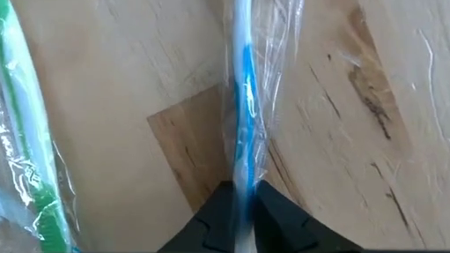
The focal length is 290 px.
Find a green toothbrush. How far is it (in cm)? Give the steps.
Location: (8, 45)
Opposite edges: (12, 120), (45, 112)
Span in pixels = √((45 - 12)² + (120 - 112)²) = 34 px
Real span ≈ 1.2 cm
Distance from the camera = focal length × real span / span in pixels = 290 × 1.2 / 34 = 10.2 cm
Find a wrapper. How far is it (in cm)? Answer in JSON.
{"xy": [3, 195], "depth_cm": 10.8}
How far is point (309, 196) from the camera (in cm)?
11.3
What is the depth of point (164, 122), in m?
0.11
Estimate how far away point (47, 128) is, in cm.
11.4
